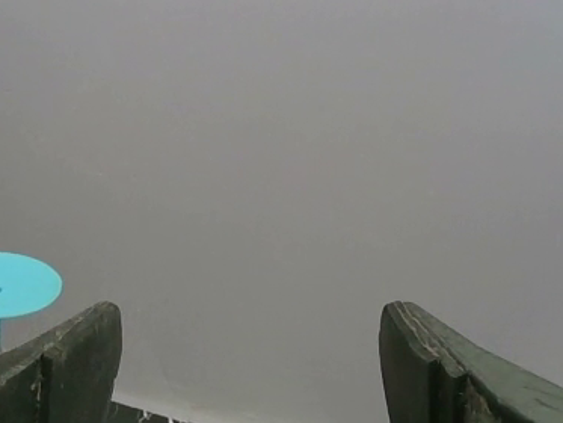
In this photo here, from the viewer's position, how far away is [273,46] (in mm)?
621

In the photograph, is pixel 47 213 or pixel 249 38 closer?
pixel 249 38

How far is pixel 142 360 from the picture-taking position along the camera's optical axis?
760 mm

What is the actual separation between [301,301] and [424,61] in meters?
0.31

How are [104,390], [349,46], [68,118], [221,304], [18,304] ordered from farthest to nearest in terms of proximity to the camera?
[221,304] > [68,118] > [349,46] > [18,304] > [104,390]

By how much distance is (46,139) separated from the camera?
673 mm

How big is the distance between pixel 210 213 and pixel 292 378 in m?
0.24

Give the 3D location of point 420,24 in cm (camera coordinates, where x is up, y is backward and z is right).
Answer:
(18.6, -60.2, 13.9)

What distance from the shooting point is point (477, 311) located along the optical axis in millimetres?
707

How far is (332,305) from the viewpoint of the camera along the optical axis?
2.356 feet

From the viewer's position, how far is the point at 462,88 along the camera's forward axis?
0.62 metres

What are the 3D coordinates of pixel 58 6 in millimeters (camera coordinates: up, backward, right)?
(211, -624, -231)

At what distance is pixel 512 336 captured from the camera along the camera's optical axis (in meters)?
0.71

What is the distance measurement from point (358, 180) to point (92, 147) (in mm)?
300

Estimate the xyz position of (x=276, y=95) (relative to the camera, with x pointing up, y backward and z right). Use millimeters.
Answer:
(122, -639, -5)

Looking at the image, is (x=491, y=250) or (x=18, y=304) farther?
(x=491, y=250)

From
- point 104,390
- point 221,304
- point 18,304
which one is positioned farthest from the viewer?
point 221,304

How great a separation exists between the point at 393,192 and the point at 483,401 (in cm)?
59.2

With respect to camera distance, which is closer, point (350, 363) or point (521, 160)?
point (521, 160)

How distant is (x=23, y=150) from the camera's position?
2.231 ft

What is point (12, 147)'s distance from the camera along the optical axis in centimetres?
67.9

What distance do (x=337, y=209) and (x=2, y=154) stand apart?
389mm

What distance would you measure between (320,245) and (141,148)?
232 mm
